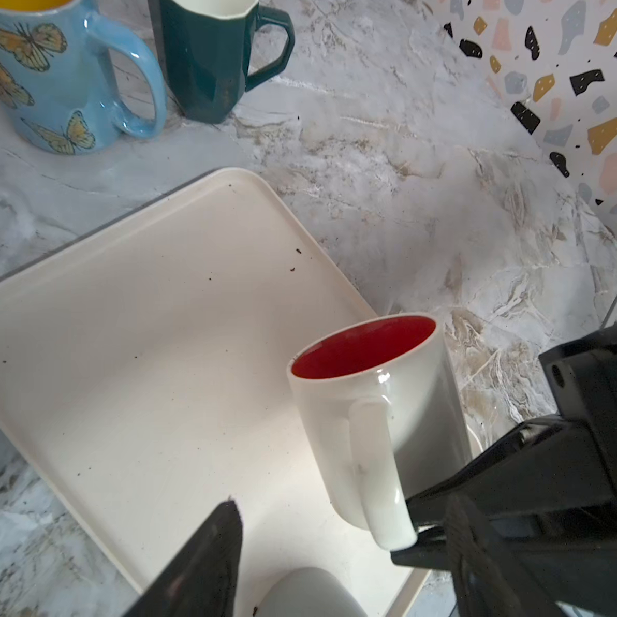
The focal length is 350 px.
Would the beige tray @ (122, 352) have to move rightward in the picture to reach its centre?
yes
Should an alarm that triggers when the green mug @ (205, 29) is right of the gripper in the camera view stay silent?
yes
